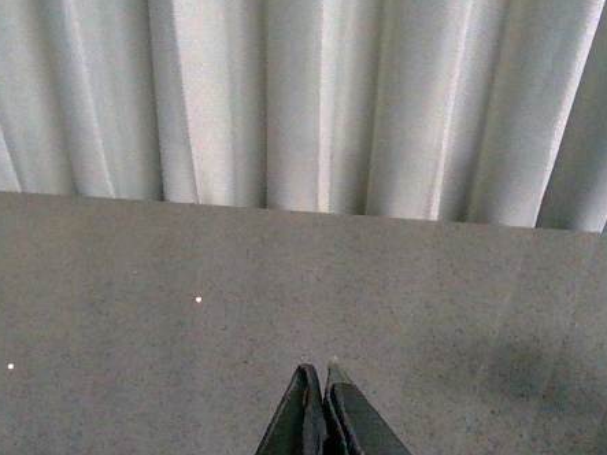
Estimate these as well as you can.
how far is it the spot at pixel 456,58 to the pleated curtain at 269,66
Use inches.
7.9 in
how far is it the spot at pixel 536,362 to the spot at pixel 429,22
Use inches.
13.7 in
how far is it the spot at pixel 518,55 to the spot at pixel 572,45
Use inches.
2.0 in
how far is it the spot at pixel 425,452 to the spot at pixel 214,41
Use inches.
18.2 in
Tell me by how much the pleated curtain at 269,66 is farther from the camera than the spot at pixel 536,362. Use inches.
5.9 in
Is the camera closer to the spot at pixel 425,452 than to the spot at pixel 518,55? Answer yes or no.
yes
Let me know the depth of the spot at pixel 572,45. Use inches.
22.6 in
What distance separates the spot at pixel 456,58 from the camera (inches)?
23.8 in
